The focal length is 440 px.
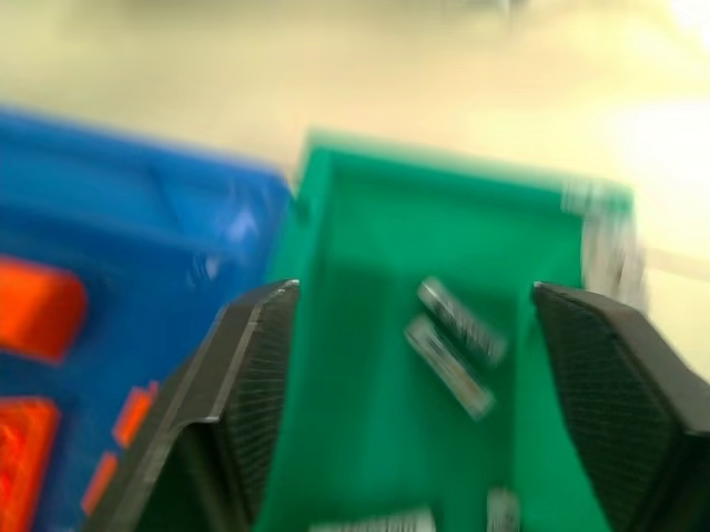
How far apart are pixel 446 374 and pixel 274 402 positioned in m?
0.14

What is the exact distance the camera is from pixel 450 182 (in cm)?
17.0

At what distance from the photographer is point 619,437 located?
0.221 ft

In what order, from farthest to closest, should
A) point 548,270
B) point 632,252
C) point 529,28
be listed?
1. point 529,28
2. point 548,270
3. point 632,252

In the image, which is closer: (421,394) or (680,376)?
(680,376)

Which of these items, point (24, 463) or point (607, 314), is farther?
point (24, 463)

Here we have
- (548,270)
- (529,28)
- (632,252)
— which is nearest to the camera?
(632,252)

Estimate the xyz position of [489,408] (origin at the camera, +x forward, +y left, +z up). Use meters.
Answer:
(0.195, -0.063, -0.064)

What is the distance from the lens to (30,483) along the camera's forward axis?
6.32 inches

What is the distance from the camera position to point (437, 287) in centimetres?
21.3

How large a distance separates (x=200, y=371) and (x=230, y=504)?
0.067 feet

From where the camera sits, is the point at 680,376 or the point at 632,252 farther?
the point at 632,252

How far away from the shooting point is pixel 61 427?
0.584 ft

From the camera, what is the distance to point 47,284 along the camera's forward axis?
0.18 metres

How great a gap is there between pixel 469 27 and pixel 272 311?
1.113 ft

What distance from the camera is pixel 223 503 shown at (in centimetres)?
6.4

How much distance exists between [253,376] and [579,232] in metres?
0.15

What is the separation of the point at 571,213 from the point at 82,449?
21.4 cm

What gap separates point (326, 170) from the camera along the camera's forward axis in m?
0.17

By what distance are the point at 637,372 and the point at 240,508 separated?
0.06 meters

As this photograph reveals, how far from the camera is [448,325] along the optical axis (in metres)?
0.21

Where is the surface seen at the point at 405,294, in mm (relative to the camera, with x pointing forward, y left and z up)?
(214, -27, -14)

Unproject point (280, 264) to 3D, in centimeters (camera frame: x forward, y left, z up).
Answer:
(16.8, 2.6, 0.0)
